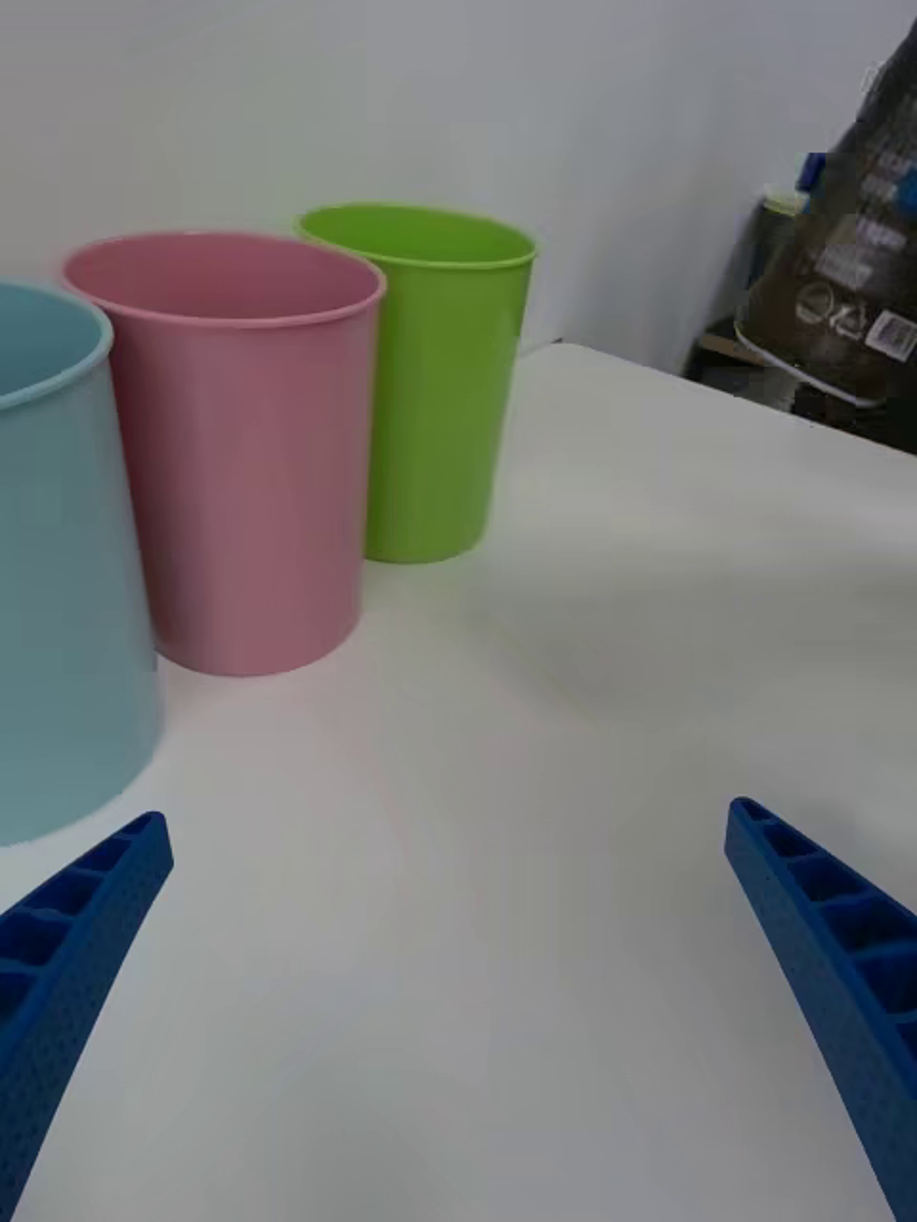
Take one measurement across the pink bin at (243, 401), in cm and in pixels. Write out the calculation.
True size ≈ 25.1 cm
Opposite edges: (225, 233), (225, 673)
Size in the image = 673 − 233 = 440 px
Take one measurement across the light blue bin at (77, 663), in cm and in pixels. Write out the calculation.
True size ≈ 22.8 cm
Opposite edges: (80, 300), (80, 816)
Size in the image = 816 − 300 = 516 px
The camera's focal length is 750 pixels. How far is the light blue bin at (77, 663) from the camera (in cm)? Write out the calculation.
Distance from the camera = focal length × true size ÷ size in the image = 750 × 22.8 ÷ 516 = 33.1 cm
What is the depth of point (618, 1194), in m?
0.272
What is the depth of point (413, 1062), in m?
0.292
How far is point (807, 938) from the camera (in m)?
0.118
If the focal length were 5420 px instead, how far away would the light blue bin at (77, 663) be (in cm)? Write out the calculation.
Distance from the camera = focal length × true size ÷ size in the image = 5420 × 22.8 ÷ 516 = 239.5 cm
